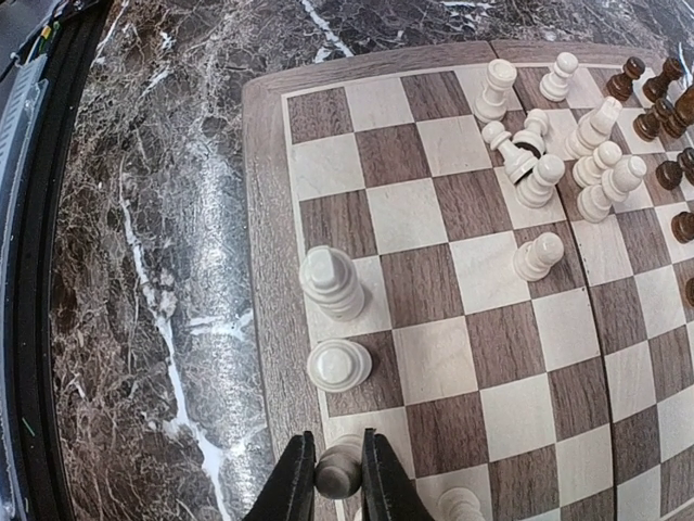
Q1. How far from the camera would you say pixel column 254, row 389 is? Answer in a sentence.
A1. The camera's distance to pixel column 254, row 389 comes out to 0.167m.

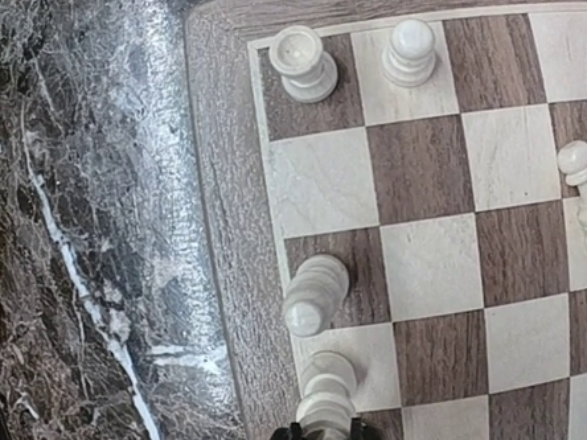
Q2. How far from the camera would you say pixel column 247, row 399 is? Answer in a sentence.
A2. The camera's distance to pixel column 247, row 399 comes out to 0.148m.

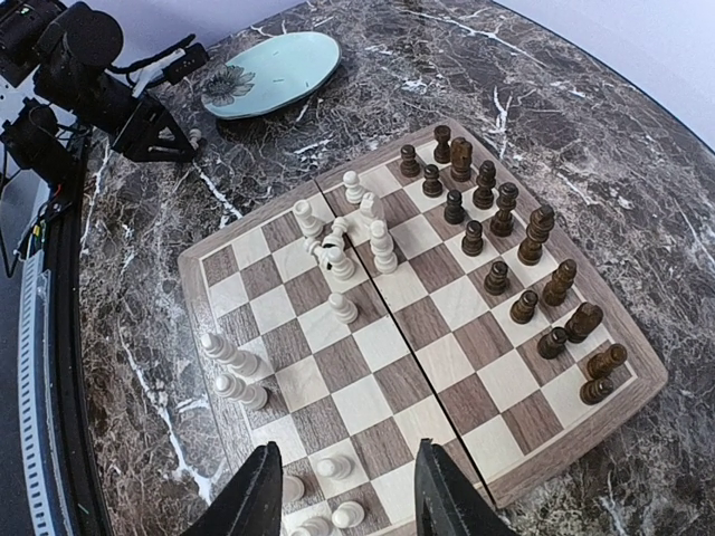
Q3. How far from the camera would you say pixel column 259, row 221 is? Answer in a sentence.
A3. The camera's distance to pixel column 259, row 221 comes out to 0.319m.

